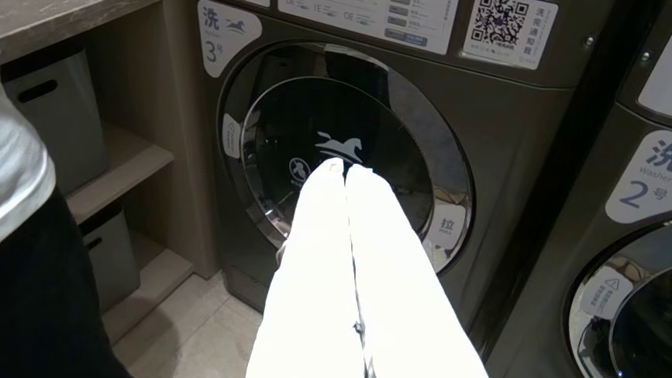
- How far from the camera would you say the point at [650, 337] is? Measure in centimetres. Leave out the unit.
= 83.7
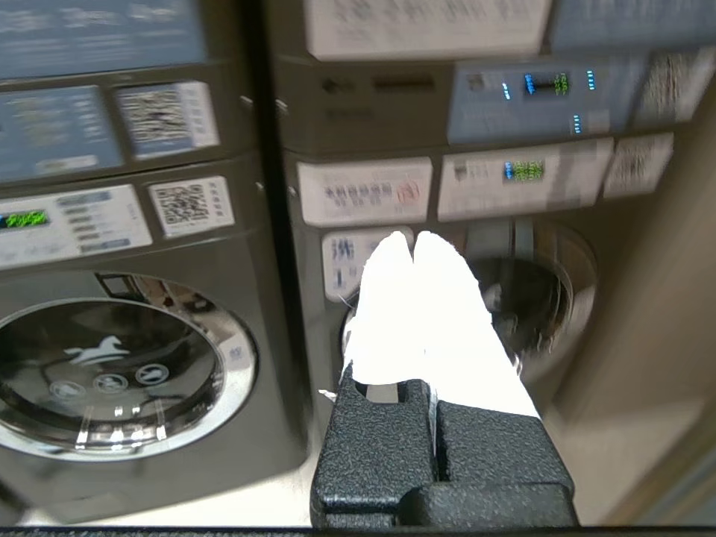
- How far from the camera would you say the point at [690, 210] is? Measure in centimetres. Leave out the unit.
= 92.0
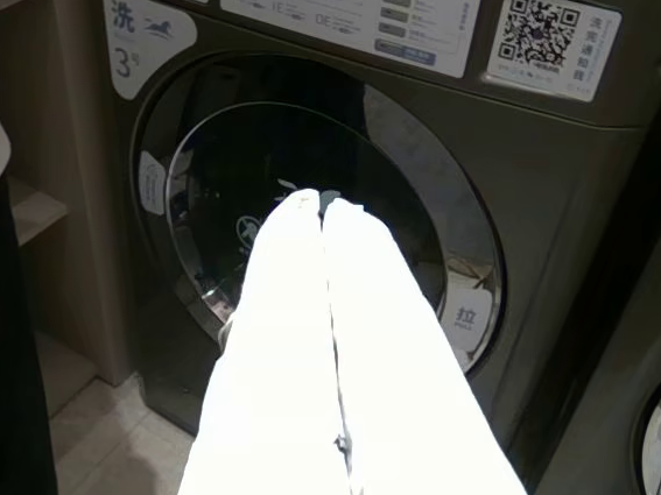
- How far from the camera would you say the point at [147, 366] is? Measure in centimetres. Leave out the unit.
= 142.8
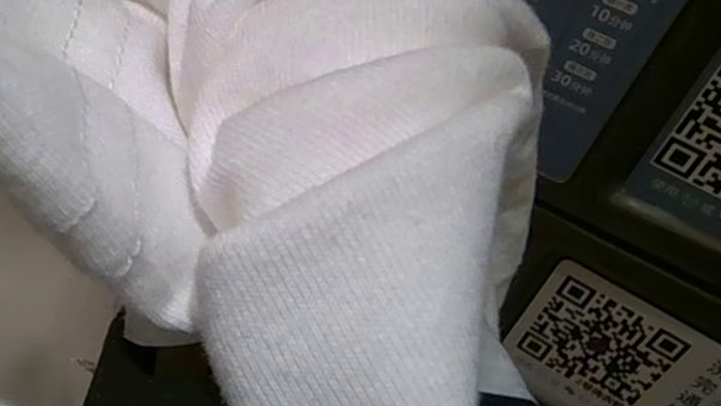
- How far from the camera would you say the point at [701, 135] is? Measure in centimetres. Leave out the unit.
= 34.8
